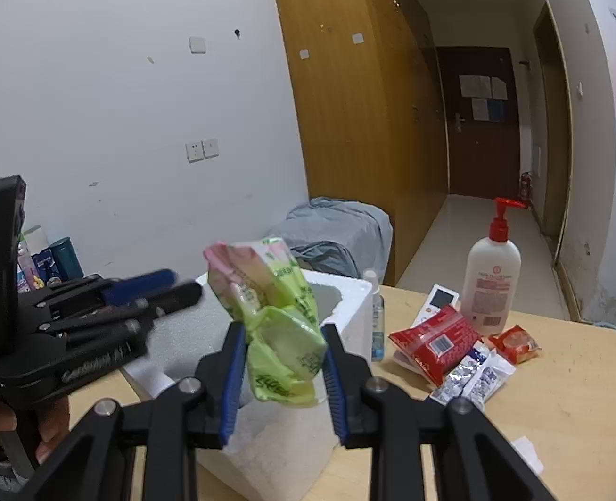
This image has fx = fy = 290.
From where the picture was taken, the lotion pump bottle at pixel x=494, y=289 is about 0.33 meters away.
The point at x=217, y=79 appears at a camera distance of 1.17 meters.
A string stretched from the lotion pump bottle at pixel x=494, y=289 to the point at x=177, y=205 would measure 1.16 meters.
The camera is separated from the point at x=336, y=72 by 1.43 meters.
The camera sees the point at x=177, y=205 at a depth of 1.13 meters.
